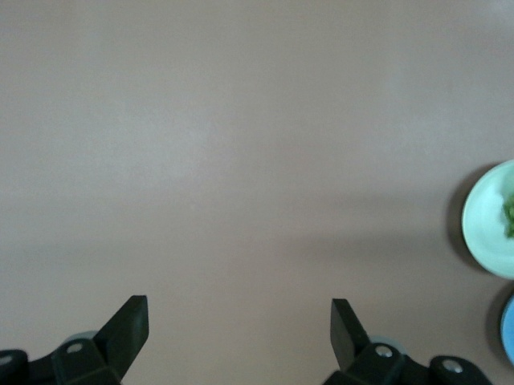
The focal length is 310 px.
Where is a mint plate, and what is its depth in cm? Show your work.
Location: (485, 220)
Endpoints: (487, 172), (487, 269)
Apparent size = 269 - 172 = 97 px
True size: about 16.4 cm
Depth = focal length * true size / apparent size = 310 * 16.4 / 97 = 52.4 cm
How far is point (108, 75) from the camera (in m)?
0.522
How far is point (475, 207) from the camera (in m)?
0.514
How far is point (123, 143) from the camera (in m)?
0.530
